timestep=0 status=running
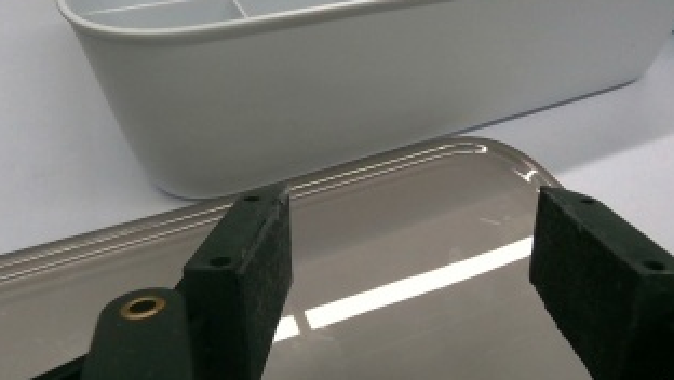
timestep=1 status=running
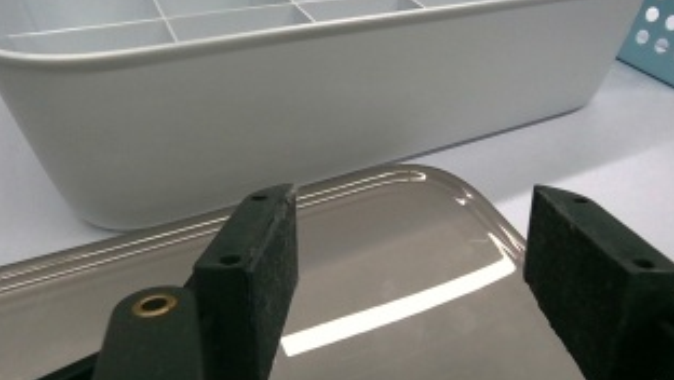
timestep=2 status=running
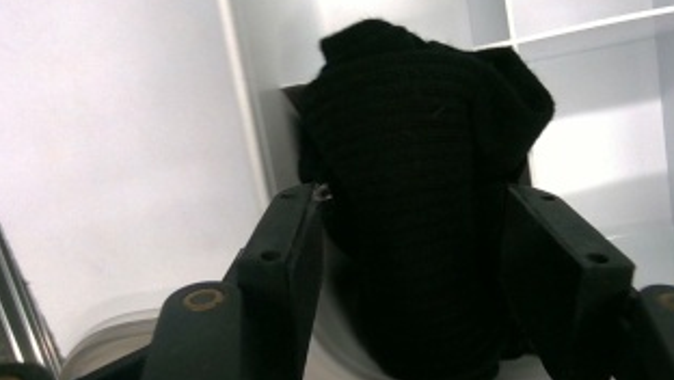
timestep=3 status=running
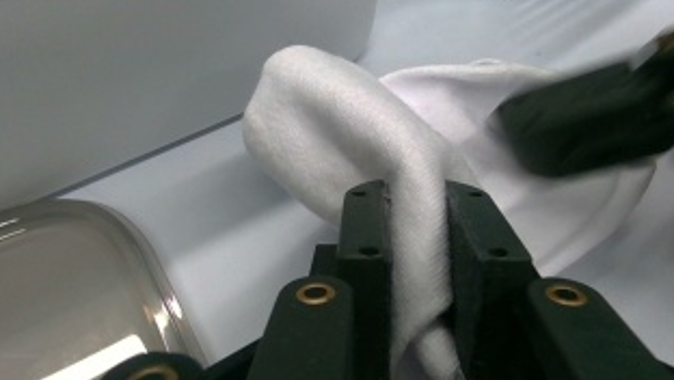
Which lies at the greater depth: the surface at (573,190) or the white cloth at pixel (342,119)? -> the surface at (573,190)
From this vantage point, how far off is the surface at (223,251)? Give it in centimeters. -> around 16.1 cm
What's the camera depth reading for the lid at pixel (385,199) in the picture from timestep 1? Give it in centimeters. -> around 21.1 cm
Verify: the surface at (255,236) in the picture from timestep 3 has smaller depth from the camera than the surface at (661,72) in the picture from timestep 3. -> no
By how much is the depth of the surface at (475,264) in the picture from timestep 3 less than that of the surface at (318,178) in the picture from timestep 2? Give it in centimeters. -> 2.8 cm
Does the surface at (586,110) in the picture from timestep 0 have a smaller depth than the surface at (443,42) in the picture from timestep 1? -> no
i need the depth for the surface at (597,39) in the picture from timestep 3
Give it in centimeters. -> around 22.1 cm
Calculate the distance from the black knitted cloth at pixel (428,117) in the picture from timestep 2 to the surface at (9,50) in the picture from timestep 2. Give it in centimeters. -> around 17.7 cm
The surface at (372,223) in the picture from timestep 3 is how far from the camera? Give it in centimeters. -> around 8.6 cm
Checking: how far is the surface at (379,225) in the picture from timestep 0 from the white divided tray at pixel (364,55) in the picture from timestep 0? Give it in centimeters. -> around 6.7 cm
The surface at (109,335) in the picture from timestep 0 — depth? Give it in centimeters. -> around 6.3 cm
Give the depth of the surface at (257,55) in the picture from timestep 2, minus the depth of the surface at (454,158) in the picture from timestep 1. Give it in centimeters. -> -6.1 cm
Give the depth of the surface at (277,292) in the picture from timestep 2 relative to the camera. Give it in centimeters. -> around 7.3 cm
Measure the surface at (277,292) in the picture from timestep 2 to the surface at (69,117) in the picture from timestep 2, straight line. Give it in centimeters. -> around 15.8 cm
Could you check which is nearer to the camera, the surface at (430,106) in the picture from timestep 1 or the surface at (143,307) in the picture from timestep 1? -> the surface at (143,307) in the picture from timestep 1
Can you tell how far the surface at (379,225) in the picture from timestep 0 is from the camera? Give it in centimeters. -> around 19.2 cm
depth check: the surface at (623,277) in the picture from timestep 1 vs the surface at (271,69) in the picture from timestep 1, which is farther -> the surface at (271,69) in the picture from timestep 1
